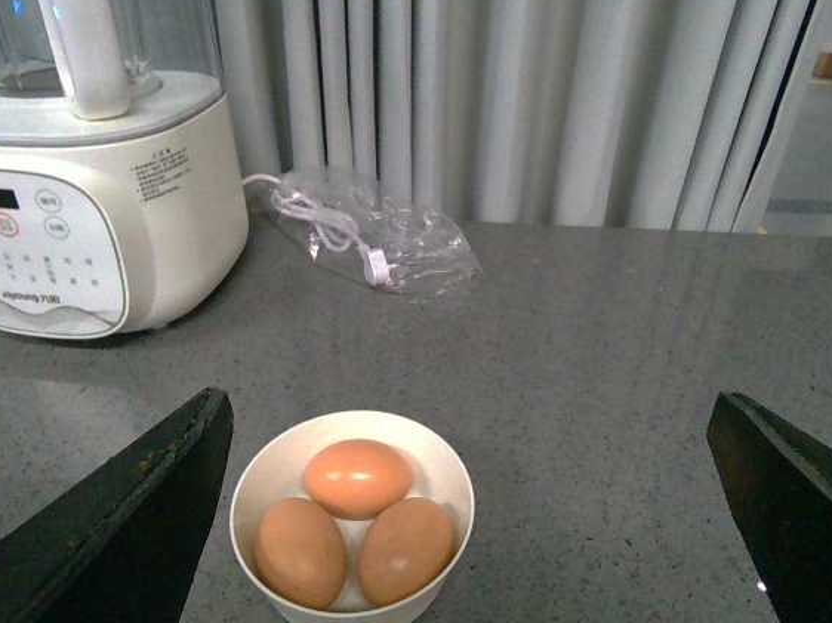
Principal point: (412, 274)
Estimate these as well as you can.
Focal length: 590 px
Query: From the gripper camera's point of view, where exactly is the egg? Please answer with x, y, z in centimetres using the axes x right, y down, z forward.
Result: (-2.7, 10.4, 30.6)
